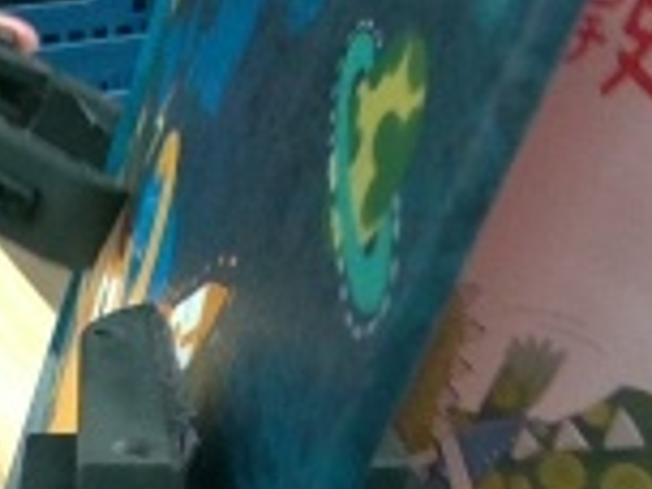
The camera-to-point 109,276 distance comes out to 20.1 cm.
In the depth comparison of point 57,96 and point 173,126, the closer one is point 173,126.
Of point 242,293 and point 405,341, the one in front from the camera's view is point 405,341.
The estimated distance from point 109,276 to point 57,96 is 8.2 cm.
